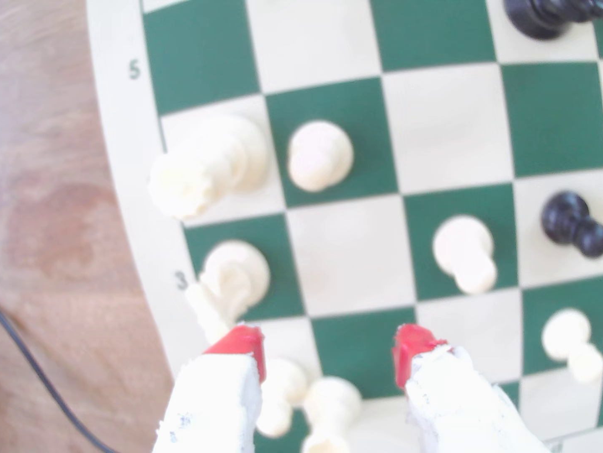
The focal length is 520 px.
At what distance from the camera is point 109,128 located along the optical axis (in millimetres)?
166

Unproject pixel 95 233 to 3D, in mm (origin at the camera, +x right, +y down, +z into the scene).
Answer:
(-78, 2, 179)

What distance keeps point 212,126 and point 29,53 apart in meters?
0.091

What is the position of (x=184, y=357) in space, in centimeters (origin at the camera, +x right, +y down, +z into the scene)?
(-4.6, 5.0, 18.8)

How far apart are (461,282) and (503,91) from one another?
0.062m

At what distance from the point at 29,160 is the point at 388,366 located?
0.160m

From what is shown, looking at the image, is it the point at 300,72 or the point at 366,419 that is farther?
the point at 366,419

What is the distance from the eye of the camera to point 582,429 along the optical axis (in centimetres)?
17.6

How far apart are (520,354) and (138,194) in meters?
0.148

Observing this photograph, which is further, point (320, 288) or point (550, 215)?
point (320, 288)

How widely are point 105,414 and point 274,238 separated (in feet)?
0.396

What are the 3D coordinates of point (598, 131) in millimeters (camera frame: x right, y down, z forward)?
(98, -33, 145)

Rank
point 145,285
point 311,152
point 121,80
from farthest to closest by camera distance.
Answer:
point 145,285 > point 121,80 > point 311,152

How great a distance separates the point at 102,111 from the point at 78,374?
0.115m

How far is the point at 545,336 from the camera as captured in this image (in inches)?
6.50

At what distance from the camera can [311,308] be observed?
175 mm

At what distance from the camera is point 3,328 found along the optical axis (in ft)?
0.662

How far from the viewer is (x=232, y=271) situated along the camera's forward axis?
0.515 ft

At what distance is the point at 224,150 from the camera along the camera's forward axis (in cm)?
14.3

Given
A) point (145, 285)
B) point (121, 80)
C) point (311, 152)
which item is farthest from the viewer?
point (145, 285)

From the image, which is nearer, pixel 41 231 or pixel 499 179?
pixel 499 179

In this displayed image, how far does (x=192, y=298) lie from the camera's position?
0.462 ft

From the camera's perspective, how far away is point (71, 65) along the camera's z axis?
16.2 cm
